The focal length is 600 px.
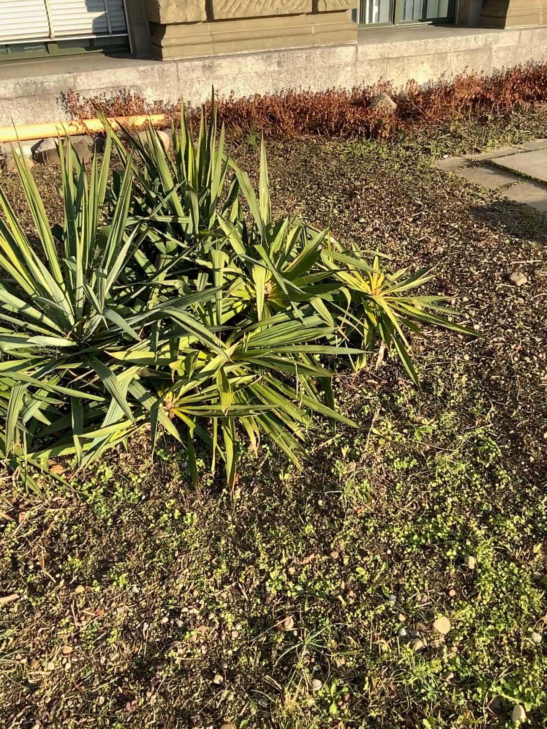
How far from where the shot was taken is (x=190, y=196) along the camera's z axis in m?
2.21

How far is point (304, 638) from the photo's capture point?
146 cm

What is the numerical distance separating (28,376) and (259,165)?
1325 millimetres

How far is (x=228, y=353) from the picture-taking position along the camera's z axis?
2029 millimetres

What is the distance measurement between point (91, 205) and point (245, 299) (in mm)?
621

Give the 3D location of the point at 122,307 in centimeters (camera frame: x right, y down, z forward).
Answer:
(-52, -17, 211)

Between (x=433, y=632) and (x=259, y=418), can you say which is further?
(x=259, y=418)

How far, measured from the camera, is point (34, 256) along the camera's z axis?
1.84 meters

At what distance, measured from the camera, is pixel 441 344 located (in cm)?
238

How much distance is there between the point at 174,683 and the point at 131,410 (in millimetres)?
954

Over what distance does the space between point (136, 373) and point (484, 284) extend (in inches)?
65.7

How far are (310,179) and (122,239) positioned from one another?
2460 mm

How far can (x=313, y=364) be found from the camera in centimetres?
233

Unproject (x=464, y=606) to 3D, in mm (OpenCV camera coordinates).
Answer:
(483, 629, 1520)

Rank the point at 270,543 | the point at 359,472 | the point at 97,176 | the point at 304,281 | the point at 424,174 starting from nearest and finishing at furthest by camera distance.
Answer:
the point at 270,543 → the point at 359,472 → the point at 97,176 → the point at 304,281 → the point at 424,174

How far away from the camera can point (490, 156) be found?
4.68 m

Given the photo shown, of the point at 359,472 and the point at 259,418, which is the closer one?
the point at 359,472

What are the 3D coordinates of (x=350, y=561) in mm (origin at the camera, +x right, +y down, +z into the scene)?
(210, 550, 1625)

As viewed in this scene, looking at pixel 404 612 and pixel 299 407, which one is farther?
pixel 299 407

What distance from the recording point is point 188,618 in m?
1.50

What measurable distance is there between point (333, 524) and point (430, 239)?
2000 millimetres

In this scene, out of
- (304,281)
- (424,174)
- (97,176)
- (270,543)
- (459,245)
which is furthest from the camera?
(424,174)

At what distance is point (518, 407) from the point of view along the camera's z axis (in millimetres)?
2061
